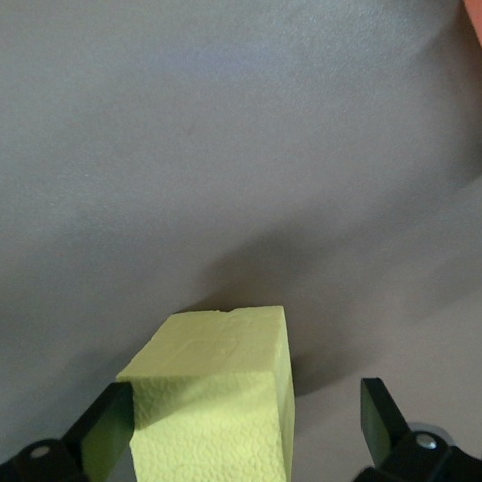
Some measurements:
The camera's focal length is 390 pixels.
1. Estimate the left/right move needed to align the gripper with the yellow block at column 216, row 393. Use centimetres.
Left: 0.9 centimeters.
